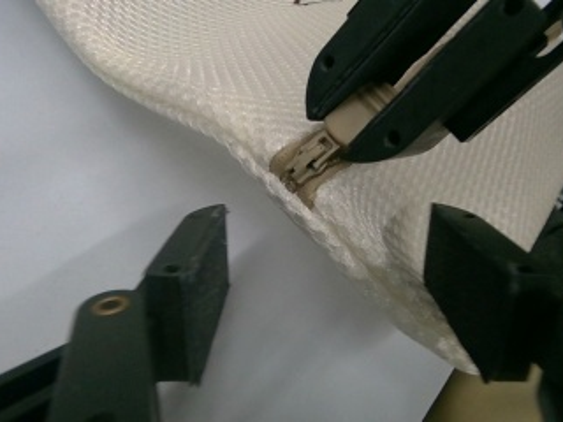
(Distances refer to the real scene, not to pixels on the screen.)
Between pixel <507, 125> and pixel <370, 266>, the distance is 14.2 cm.
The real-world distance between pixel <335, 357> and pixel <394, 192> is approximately 6.3 cm.
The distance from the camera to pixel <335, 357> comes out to 12.0 cm.
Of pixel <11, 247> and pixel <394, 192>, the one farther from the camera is pixel <394, 192>.
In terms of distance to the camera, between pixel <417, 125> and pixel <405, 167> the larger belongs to pixel <405, 167>.
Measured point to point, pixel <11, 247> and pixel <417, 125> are 11.5 cm apart.
